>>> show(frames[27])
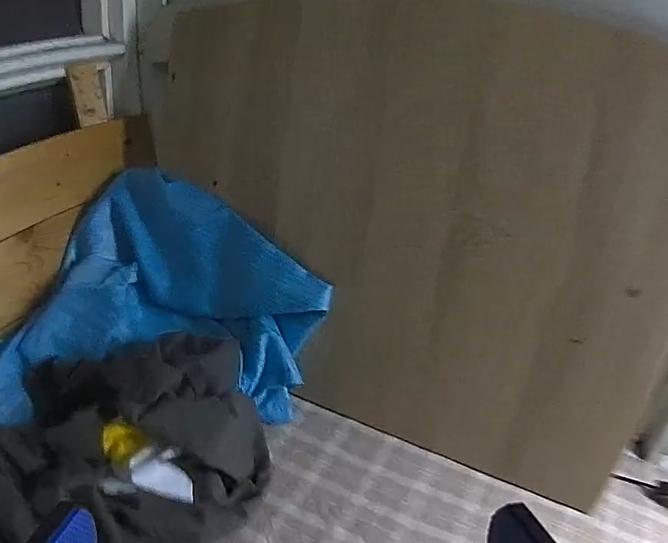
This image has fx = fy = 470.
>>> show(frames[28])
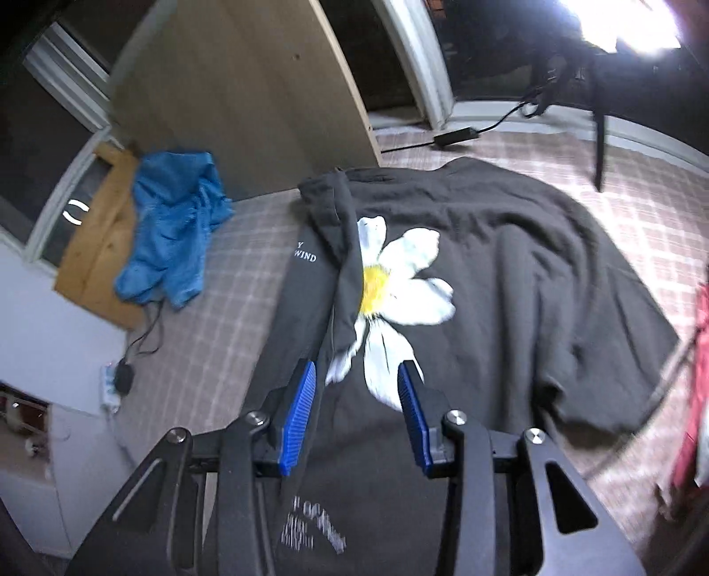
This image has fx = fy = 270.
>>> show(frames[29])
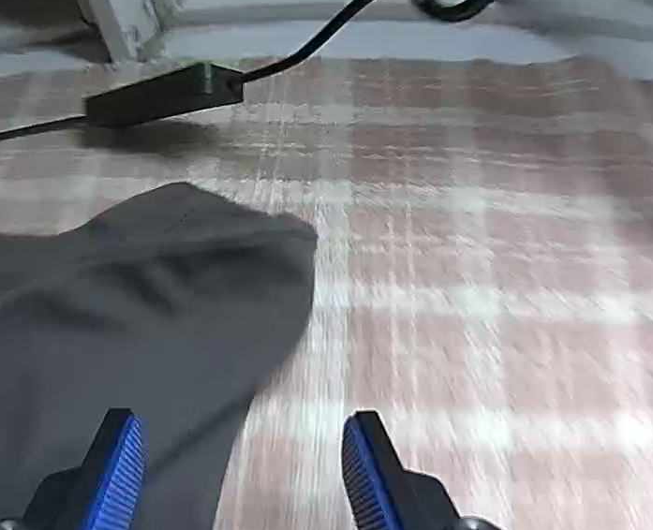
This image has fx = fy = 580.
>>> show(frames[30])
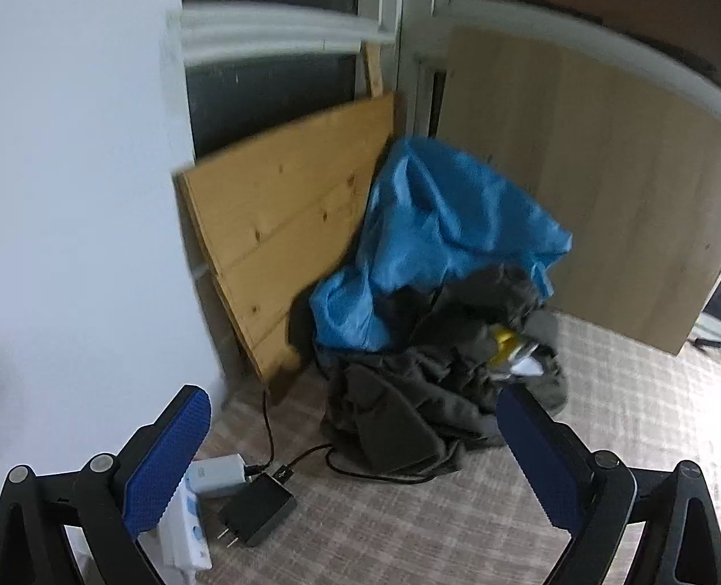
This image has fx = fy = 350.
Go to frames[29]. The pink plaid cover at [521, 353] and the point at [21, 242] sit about 166 mm from each other.
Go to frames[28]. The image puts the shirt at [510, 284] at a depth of 223 mm.
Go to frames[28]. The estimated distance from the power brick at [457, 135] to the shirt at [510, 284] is 229 mm.
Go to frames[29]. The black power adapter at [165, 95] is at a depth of 205 mm.
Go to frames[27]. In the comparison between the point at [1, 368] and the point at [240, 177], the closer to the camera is the point at [1, 368].
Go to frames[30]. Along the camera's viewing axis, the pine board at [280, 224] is 307 mm out.
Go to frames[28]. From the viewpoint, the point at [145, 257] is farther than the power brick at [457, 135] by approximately 169 mm.
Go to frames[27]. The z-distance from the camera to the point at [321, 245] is 434 mm.
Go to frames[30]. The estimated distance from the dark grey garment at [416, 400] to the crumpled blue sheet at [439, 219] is 243 mm.
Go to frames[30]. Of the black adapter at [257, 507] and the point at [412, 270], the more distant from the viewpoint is the point at [412, 270].
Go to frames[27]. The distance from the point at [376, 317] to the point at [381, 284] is 32 mm.
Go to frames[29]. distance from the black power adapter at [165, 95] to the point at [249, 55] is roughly 49 mm
